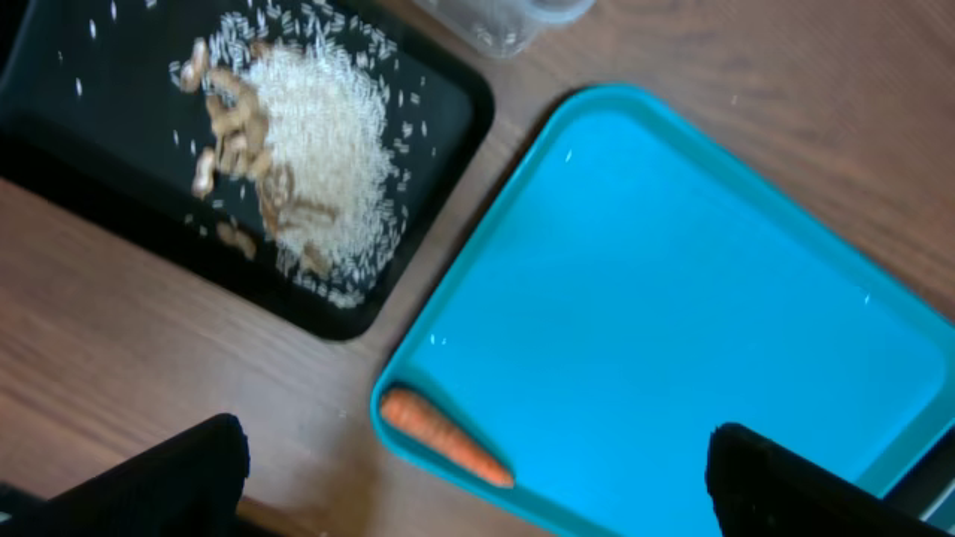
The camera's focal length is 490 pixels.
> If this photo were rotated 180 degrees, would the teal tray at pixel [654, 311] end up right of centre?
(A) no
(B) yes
A
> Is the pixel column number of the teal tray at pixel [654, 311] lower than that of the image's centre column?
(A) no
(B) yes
A
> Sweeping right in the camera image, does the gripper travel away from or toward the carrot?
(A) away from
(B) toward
A
